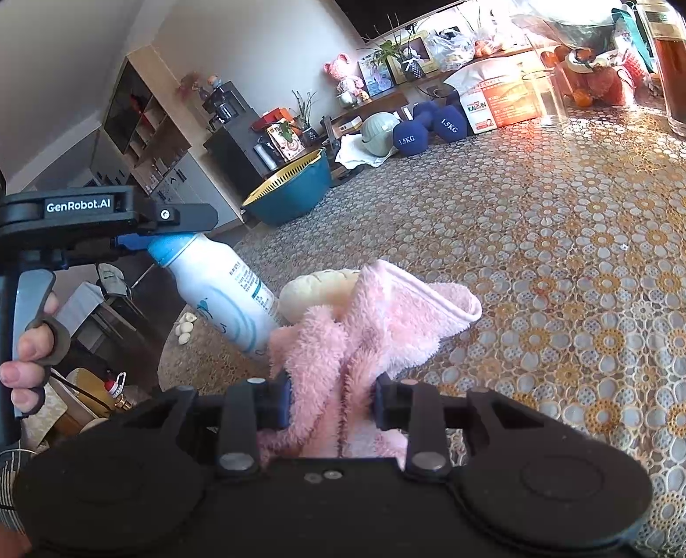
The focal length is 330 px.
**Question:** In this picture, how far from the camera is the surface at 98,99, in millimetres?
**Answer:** I'd say 2705 millimetres.

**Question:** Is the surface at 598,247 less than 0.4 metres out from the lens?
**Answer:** Yes

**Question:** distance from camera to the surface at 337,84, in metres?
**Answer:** Its depth is about 2.019 metres.

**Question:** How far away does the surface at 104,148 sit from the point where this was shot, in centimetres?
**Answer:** That's 358.0 centimetres.

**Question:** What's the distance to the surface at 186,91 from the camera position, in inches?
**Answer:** That's 98.4 inches.

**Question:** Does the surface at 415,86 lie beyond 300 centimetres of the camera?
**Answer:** No

